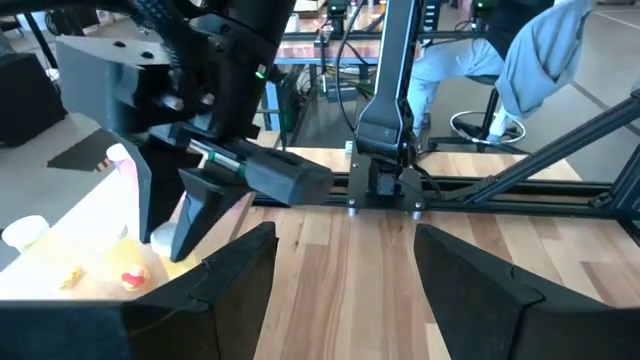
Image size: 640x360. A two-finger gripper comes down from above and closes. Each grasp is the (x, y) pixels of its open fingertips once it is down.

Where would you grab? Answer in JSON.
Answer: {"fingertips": [[99, 278], [151, 236]]}

